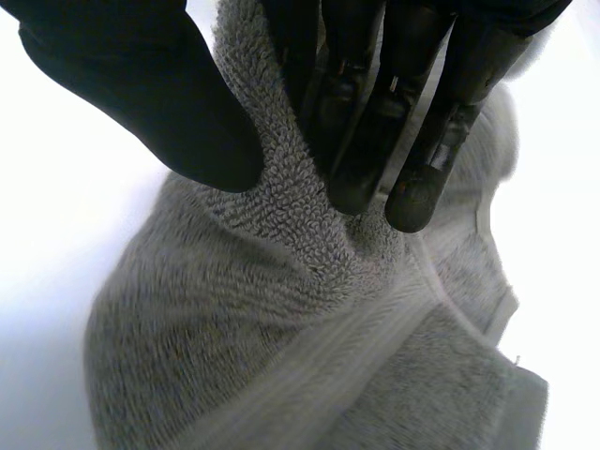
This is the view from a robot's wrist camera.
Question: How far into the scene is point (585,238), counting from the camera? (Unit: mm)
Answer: Point (585,238) sits about 364mm away.

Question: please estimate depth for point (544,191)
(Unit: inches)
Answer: It's roughly 14.7in from the lens.

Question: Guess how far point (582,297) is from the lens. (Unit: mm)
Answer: Depth: 336mm.

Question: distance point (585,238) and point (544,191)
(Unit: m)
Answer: Looks like 0.060m.

